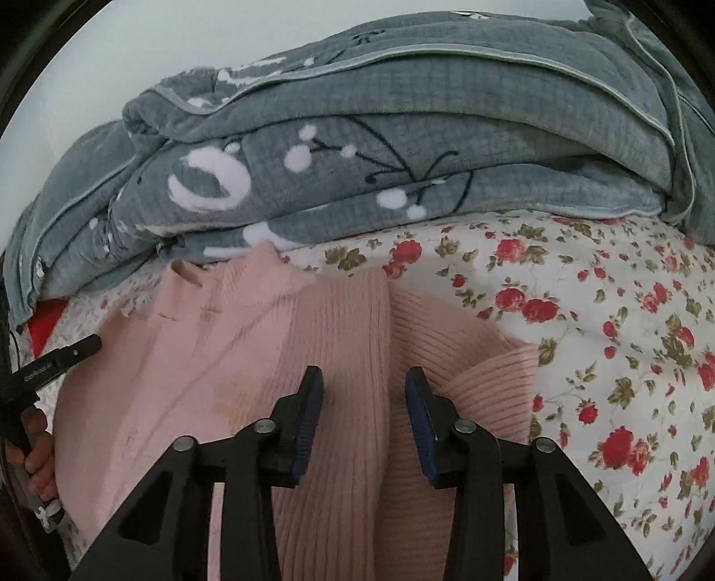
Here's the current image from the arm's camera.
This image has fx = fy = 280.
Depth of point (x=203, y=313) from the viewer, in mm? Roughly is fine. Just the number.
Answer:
193
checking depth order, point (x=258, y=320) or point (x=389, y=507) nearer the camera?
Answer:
point (x=389, y=507)
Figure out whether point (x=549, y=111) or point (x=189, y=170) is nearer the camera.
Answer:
point (x=549, y=111)
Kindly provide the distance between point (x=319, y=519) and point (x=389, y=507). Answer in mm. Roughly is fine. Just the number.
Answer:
28
